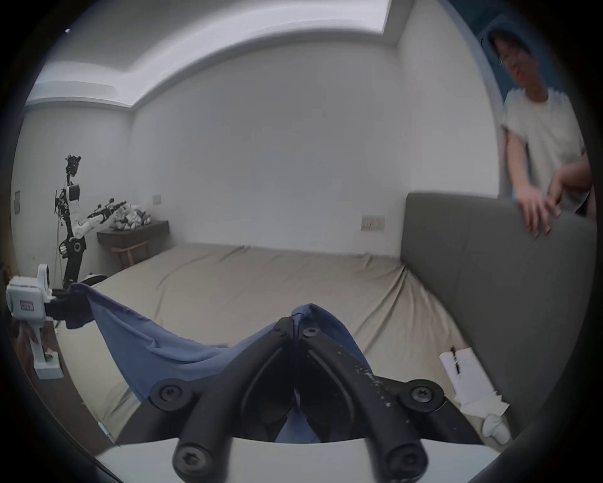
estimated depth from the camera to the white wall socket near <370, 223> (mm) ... 1265
